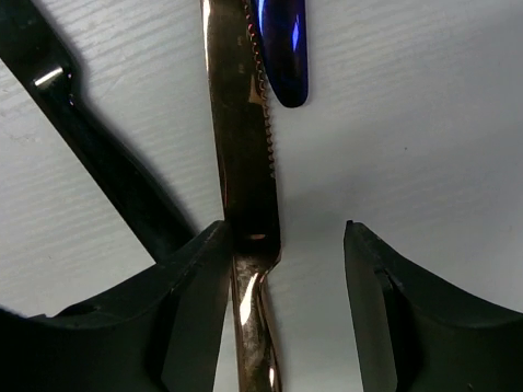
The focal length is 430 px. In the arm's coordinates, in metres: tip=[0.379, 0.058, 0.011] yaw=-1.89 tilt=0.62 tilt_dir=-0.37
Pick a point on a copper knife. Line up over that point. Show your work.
Copper knife: pixel (235, 107)
Where the gripper would land: (286, 225)
Gap right in the image ≈ -0.016 m
Gap up in the image ≈ 0.043 m
Image right, in the arm's axes = (cos(yaw), sin(yaw)) = (cos(-1.89), sin(-1.89)) = (-0.314, -0.949)
Image up, in the arm's axes = (-sin(yaw), cos(yaw)) = (0.949, -0.314)
Move = gap right * image right + gap up * image up = -0.016 * (-0.314, -0.949) + 0.043 * (0.949, -0.314) = (0.046, 0.002) m
Goal = tip + move = (0.379, 0.058) + (0.046, 0.002) = (0.425, 0.060) m
Distance to move = sqrt(0.046^2 + 0.002^2) = 0.046 m
Lined up before moving (within 0.02 m)? 0.046 >= 0.02, so no
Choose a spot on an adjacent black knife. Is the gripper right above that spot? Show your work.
Adjacent black knife: pixel (71, 118)
Where the gripper would land: (286, 225)
Gap right in the image ≈ -0.069 m
Gap up in the image ≈ 0.040 m
Image right, in the arm's axes = (cos(yaw), sin(yaw)) = (cos(-1.89), sin(-1.89)) = (-0.314, -0.949)
Image up, in the arm's axes = (-sin(yaw), cos(yaw)) = (0.949, -0.314)
Move = gap right * image right + gap up * image up = -0.069 * (-0.314, -0.949) + 0.040 * (0.949, -0.314) = (0.060, 0.053) m
Goal = tip + move = (0.379, 0.058) + (0.060, 0.053) = (0.439, 0.111) m
Distance to move = sqrt(0.060^2 + 0.053^2) = 0.080 m
Lined up (within 0.02 m)? 0.080 >= 0.02, so no
